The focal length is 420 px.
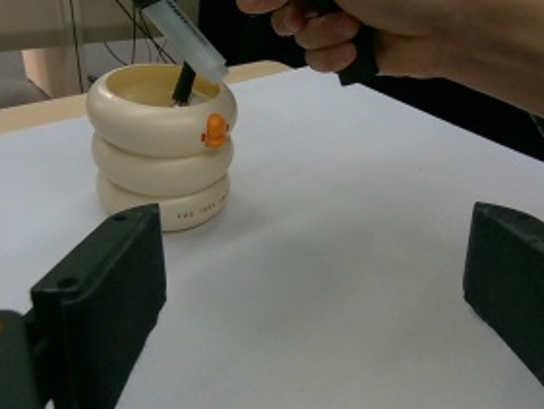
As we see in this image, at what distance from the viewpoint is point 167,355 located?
0.236 m

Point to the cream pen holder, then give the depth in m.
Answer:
(161, 144), 0.269 m

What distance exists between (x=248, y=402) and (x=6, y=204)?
236mm

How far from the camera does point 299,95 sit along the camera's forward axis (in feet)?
1.899

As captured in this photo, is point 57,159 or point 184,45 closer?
point 184,45

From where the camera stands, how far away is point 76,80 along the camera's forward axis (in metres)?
1.677

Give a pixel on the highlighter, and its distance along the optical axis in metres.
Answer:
[184,37], 0.262 metres

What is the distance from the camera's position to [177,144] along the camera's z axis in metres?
0.269

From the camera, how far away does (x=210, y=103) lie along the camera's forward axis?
0.279 metres

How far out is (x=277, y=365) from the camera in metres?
0.241

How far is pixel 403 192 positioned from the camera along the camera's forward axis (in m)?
0.411

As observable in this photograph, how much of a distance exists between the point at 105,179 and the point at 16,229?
7.0cm

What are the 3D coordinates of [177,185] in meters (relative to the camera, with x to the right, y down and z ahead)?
(-0.065, -0.013, 0.289)

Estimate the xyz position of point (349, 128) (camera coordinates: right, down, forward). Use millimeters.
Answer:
(95, -93, 512)

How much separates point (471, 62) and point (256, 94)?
1.208ft

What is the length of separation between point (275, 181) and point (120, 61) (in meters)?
2.092

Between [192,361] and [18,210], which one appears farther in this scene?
[18,210]

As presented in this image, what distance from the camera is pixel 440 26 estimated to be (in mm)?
214

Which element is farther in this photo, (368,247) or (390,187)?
(390,187)
